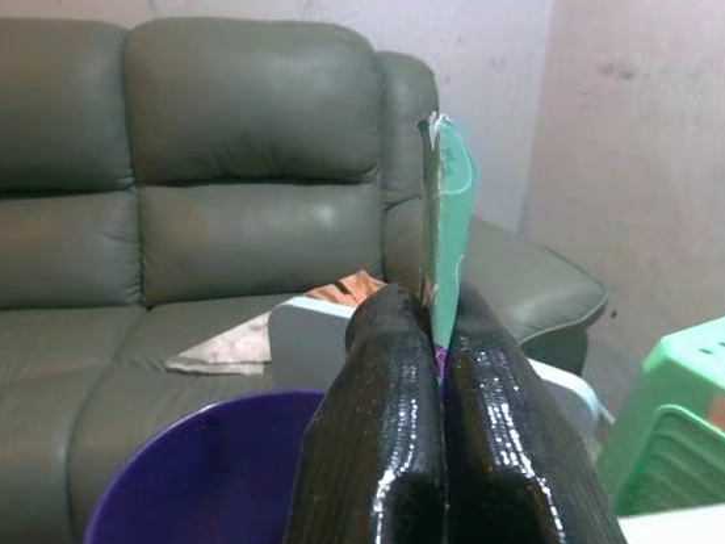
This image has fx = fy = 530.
> Depth-wise, which is further back, the surface at (704, 342) or the thin green wrapper seen at (445, 226)?
surface at (704, 342)
> How far does the surface at (8, 329) lie from the point of view of this shot in centimetres? Roughly is fine. Leave out the unit.
97
> Looking at this photo, what's the depth of the surface at (209, 464) in centimetres? Roughly is fine. Leave out the unit.
53
> For this image, determine the depth of the surface at (3, 385). Give it in centimetres. Roughly is fine. Leave out the unit.
83
> what depth is the surface at (57, 427) at
Give it in centimetres. Roughly is fine. Leave out the unit.
74
> Checking: how far is the surface at (447, 359) from my camera right now in centimetres? Roughly is fine. Leave out the unit.
7
> Please tell me the depth of the surface at (231, 418) as seen from the camera. Give it in centimetres. Roughly is fine. Leave out the unit.
54
